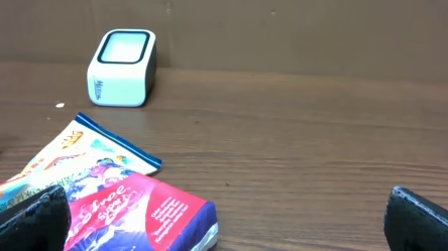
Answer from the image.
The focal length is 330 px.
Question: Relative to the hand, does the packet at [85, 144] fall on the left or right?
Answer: My answer: left.

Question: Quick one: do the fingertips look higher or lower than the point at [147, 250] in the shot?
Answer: In the shot, the fingertips appear higher than the point at [147, 250].

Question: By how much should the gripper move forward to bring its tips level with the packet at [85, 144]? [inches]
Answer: Approx. 8.8 in.

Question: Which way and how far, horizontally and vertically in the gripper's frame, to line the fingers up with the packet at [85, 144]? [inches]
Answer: You'd move 6.1 in left and 5.4 in down.

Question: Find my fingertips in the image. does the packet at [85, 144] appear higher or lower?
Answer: The packet at [85, 144] is higher in the image.

